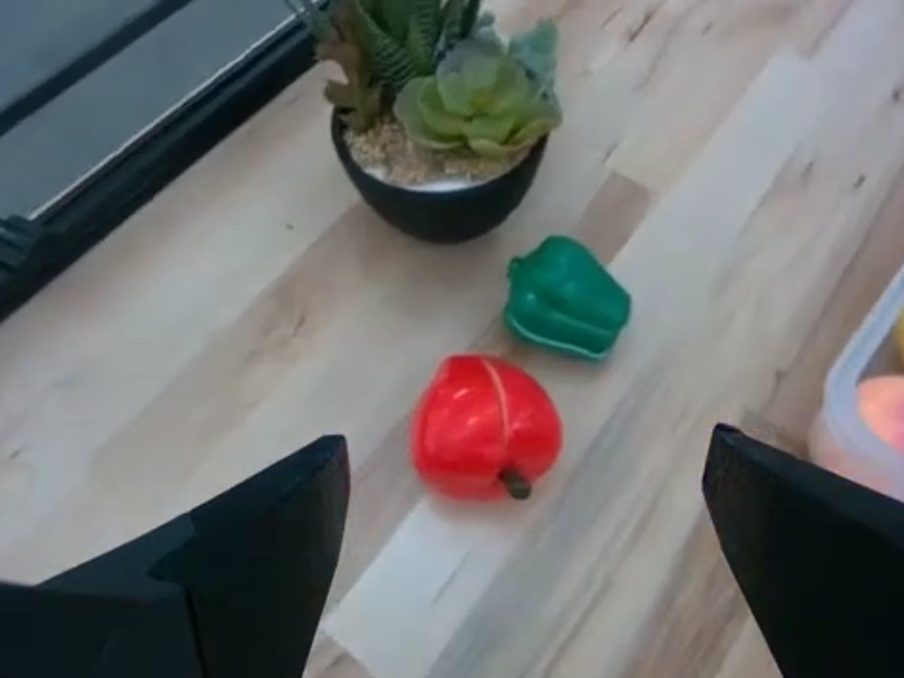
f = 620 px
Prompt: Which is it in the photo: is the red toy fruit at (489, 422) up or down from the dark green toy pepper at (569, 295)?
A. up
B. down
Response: B

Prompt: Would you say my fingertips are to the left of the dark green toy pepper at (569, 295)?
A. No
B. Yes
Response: B

